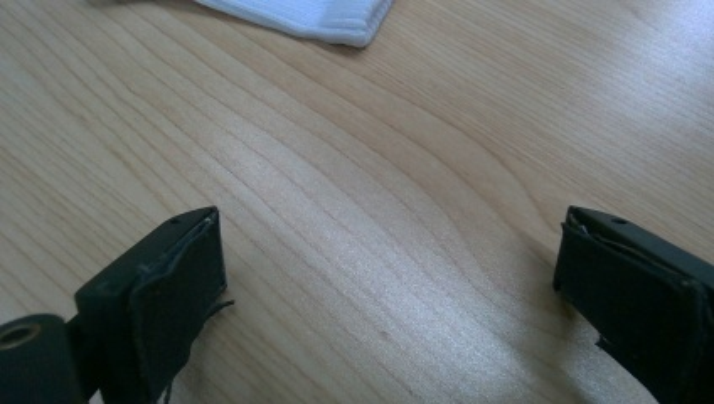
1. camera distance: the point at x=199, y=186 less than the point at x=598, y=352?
Nope.
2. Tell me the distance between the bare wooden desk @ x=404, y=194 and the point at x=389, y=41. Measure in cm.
6.7
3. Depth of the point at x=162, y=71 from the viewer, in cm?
13.6
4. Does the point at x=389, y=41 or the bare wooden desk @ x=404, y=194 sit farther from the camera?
point at x=389, y=41
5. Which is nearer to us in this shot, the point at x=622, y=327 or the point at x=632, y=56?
point at x=622, y=327
